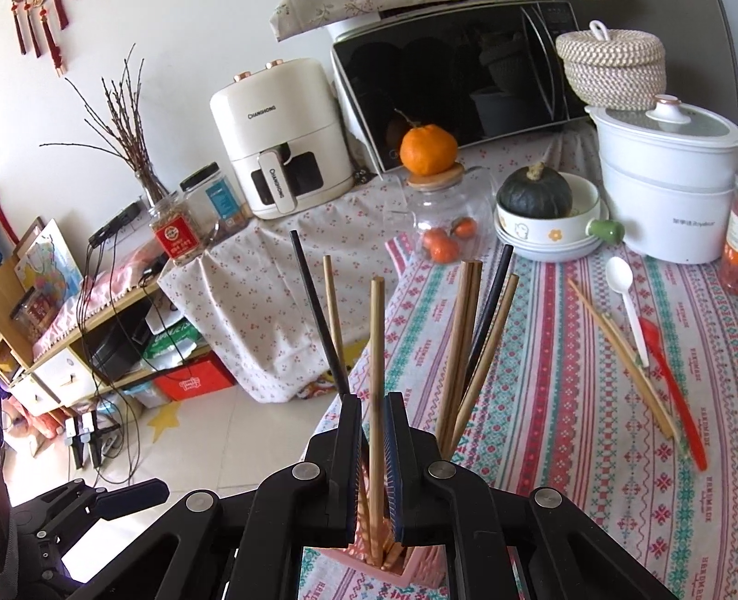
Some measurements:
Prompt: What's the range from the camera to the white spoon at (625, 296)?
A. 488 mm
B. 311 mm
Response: B

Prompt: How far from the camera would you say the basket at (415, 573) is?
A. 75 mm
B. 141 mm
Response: B

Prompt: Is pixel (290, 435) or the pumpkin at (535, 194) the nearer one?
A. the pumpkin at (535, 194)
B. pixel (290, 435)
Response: A

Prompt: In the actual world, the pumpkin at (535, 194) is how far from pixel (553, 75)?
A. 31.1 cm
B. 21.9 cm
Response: A

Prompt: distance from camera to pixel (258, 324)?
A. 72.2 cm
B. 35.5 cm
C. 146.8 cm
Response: A

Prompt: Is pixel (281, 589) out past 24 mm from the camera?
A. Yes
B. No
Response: A

